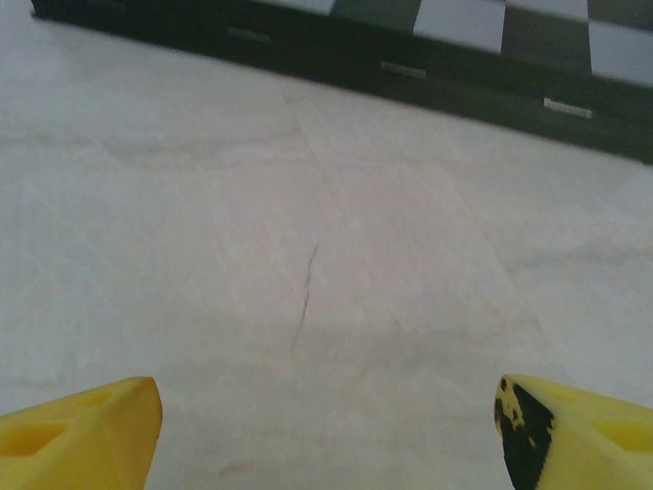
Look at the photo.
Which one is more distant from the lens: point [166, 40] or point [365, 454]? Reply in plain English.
The more distant is point [166, 40].
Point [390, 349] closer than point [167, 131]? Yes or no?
yes
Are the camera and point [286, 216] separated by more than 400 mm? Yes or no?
no
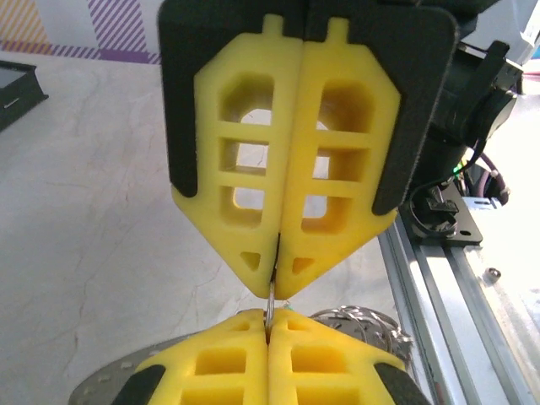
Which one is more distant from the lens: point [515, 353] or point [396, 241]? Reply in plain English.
The more distant is point [396, 241].
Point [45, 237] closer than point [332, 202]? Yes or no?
no
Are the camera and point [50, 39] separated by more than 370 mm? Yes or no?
yes
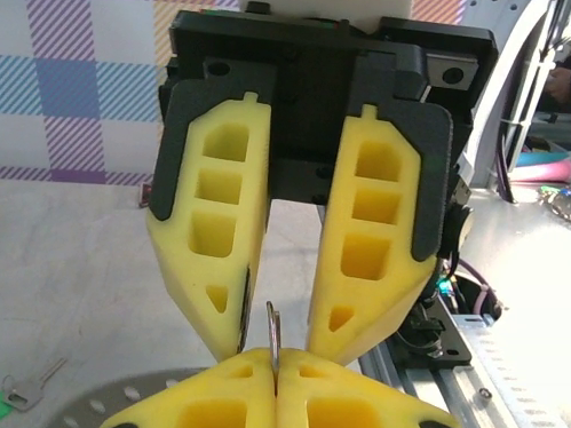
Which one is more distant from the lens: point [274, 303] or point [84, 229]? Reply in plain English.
The more distant is point [84, 229].
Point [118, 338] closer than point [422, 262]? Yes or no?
no
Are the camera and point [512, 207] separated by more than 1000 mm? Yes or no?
no
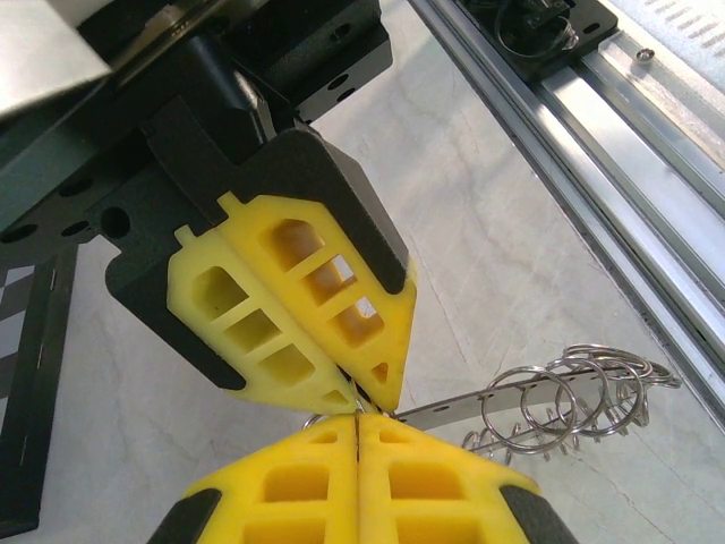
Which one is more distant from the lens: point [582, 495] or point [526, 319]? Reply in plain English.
The more distant is point [526, 319].
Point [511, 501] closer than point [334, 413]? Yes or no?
yes
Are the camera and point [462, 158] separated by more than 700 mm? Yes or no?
no
